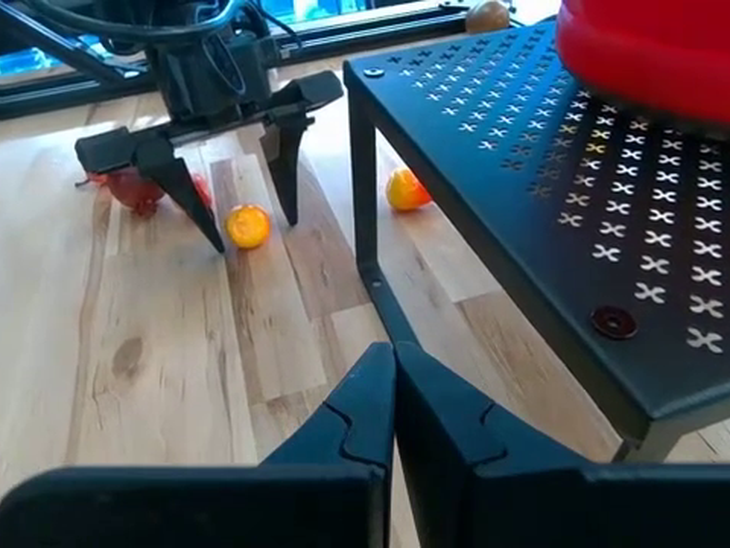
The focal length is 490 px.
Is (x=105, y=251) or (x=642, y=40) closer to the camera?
(x=642, y=40)

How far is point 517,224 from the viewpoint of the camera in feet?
0.466

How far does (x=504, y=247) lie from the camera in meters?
0.136

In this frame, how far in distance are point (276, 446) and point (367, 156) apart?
0.162 m

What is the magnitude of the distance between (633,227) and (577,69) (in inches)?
3.07

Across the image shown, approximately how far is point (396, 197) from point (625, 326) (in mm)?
275

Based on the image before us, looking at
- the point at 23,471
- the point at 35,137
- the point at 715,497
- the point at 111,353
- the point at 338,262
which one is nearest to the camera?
the point at 715,497

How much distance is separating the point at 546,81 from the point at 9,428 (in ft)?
1.058

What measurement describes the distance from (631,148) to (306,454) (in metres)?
0.161

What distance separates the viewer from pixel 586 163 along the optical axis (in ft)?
0.539

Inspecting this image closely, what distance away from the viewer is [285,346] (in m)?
0.291

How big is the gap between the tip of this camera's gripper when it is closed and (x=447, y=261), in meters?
0.236

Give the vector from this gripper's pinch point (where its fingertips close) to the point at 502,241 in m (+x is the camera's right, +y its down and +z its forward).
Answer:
(0.031, -0.028, 0.028)

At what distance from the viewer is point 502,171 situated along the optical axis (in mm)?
164

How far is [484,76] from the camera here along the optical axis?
22.4cm

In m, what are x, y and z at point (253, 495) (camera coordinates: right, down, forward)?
(-0.008, 0.016, 0.034)

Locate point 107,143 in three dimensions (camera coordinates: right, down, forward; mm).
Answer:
(-160, -81, 299)

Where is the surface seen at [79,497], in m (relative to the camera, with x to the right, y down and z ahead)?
(-0.020, 0.016, 0.034)

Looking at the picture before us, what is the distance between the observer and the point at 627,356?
0.106m

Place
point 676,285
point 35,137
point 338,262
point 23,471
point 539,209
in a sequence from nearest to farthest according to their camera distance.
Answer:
point 676,285, point 539,209, point 23,471, point 338,262, point 35,137

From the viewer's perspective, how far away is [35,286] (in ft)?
1.134

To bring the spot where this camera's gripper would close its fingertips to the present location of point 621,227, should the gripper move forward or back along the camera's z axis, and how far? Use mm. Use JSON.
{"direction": "forward", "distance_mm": 29}

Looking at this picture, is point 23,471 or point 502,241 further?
point 23,471

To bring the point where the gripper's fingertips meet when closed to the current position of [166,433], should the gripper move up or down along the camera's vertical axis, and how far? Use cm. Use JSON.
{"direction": "down", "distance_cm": 6.4}

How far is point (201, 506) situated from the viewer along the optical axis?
34 mm

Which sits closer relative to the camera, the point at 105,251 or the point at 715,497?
the point at 715,497

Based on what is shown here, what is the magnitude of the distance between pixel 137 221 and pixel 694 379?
1.299 ft
